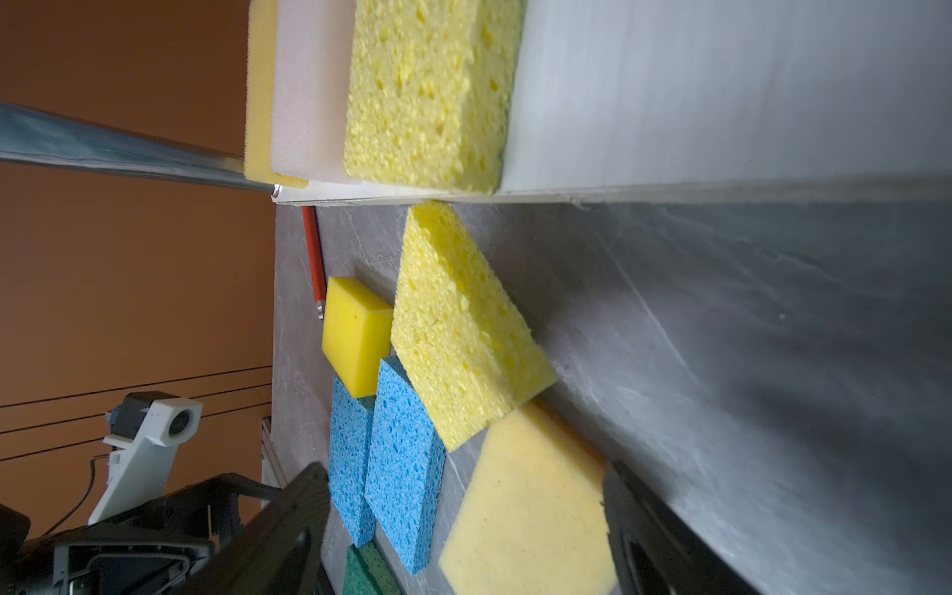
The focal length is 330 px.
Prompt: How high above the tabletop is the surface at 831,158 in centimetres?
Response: 6.5 centimetres.

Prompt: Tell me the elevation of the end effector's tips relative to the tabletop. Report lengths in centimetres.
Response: 7.5 centimetres.

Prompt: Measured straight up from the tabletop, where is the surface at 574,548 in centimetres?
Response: 2.2 centimetres.

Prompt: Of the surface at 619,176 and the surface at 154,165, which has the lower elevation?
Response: The surface at 619,176.

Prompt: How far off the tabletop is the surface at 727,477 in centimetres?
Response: 0.0 centimetres.

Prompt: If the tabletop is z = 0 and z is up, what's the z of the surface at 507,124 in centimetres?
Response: 6.6 centimetres.

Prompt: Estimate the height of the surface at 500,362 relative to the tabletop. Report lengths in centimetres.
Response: 6.0 centimetres.

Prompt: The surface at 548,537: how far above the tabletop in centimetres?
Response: 2.1 centimetres.

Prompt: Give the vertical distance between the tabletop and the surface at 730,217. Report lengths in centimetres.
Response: 0.0 centimetres.

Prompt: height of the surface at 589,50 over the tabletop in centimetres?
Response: 6.6 centimetres.

